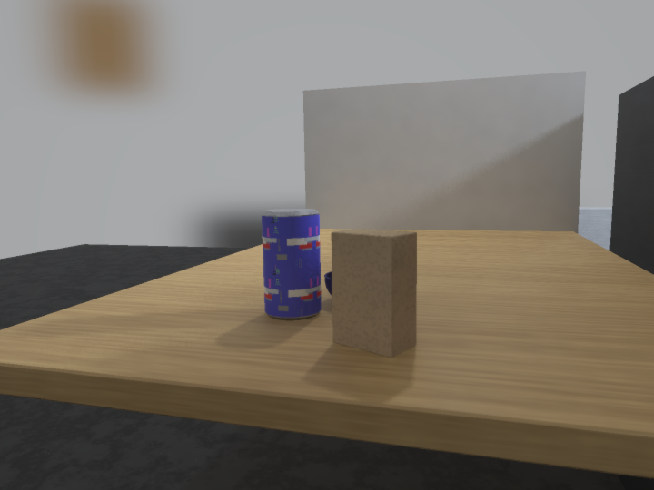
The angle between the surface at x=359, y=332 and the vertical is 0°.
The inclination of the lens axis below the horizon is 8°.
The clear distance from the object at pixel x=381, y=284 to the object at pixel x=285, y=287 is 7.2 cm.
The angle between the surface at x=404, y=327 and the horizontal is 90°.
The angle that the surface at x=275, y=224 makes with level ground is 90°.
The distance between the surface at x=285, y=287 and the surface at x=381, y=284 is 14.7 cm.
